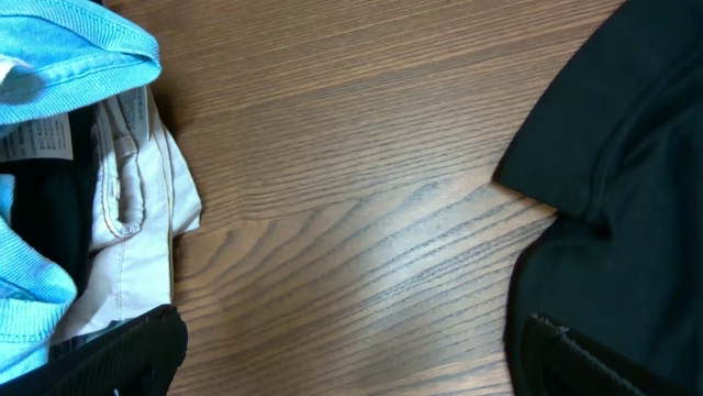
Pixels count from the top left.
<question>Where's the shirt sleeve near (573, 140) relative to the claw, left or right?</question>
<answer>right</answer>
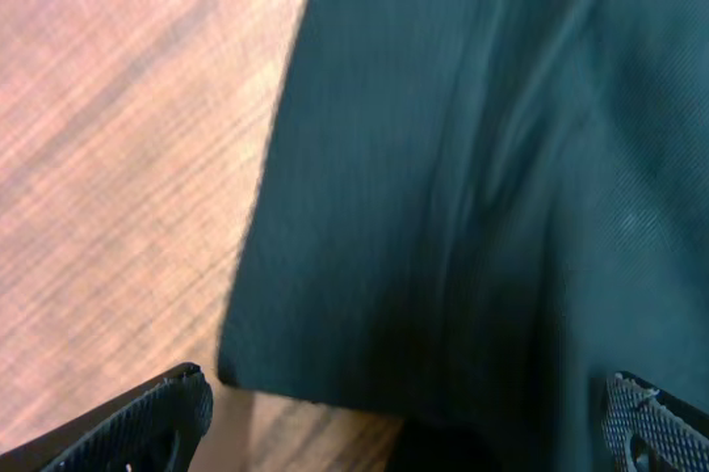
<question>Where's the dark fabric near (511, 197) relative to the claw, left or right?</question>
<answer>right</answer>
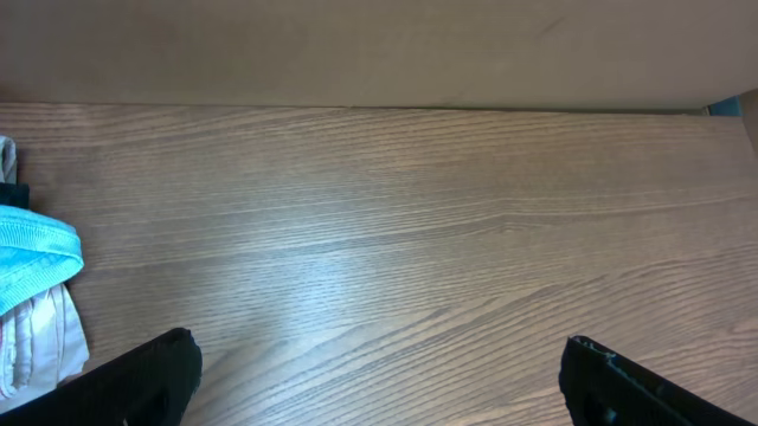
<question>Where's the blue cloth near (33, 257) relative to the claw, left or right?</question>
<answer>left</answer>
